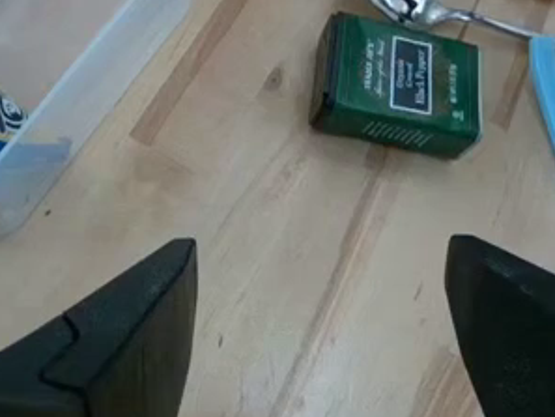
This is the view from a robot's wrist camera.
How far is the green box at (398, 73) from me, looking through this camera? [centimeters] Answer in JSON. -> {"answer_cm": 30.3}
How wide is the green box at (398, 73), for grasping purposes? [centimeters] Answer in JSON. -> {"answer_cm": 8.4}
